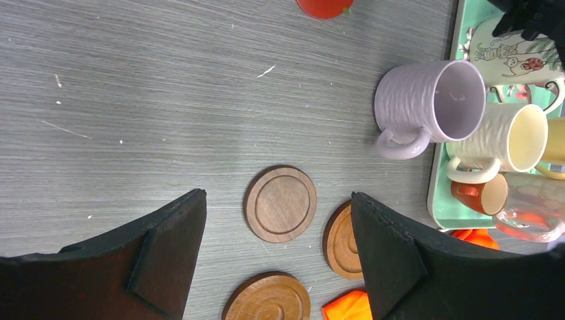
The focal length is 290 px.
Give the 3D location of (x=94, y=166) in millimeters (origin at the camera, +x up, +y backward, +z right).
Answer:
(-4, -255, -167)

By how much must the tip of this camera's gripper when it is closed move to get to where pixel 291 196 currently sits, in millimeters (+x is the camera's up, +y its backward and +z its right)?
(-22, -184, 13)

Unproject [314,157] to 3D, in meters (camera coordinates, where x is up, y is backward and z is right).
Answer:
(0.005, -0.347, 0.038)

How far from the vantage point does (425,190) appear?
1.425ft

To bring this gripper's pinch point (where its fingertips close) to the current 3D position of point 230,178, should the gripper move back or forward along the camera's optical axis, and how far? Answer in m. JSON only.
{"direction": "forward", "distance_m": 0.158}

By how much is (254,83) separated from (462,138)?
0.793ft

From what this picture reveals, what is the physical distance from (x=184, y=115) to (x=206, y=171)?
0.196 ft

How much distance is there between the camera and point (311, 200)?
34.4 centimetres

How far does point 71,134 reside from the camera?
0.804ft

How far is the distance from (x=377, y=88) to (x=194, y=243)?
1.056 feet

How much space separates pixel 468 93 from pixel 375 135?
0.12m

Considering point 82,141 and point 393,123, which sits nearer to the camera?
point 82,141

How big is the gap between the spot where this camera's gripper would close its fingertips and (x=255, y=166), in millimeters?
170

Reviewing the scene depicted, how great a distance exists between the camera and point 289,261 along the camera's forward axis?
350 mm

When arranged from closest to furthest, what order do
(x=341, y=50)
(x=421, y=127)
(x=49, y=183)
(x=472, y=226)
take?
1. (x=49, y=183)
2. (x=421, y=127)
3. (x=341, y=50)
4. (x=472, y=226)

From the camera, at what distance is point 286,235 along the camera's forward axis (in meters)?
0.34

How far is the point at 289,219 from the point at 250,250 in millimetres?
56

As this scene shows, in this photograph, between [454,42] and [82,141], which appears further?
[454,42]

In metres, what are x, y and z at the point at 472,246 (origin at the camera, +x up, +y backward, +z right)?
(-0.023, -0.078, 0.052)

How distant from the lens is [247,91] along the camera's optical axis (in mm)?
304

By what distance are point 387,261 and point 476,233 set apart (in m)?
0.47

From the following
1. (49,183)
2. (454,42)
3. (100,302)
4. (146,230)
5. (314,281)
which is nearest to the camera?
(100,302)

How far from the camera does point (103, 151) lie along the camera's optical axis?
0.840 ft

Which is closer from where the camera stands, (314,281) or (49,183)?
(49,183)

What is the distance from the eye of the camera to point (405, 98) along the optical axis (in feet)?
1.07

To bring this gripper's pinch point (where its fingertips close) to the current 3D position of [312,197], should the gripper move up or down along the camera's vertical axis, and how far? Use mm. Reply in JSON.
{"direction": "down", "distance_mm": 24}

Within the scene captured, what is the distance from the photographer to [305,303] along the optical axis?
0.35 m
